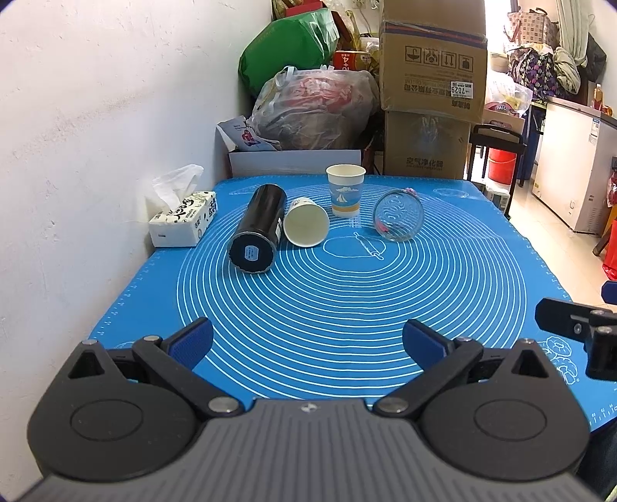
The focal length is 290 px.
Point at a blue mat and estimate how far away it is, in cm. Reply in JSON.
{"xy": [347, 293], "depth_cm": 36.0}
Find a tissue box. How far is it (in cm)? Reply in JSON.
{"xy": [185, 222], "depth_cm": 44.1}
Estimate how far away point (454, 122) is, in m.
0.66
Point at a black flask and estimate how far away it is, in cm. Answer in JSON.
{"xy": [258, 228], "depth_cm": 38.1}
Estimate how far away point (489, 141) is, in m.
0.69
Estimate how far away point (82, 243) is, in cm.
30.7
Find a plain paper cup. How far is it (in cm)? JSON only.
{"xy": [306, 222], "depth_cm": 43.3}
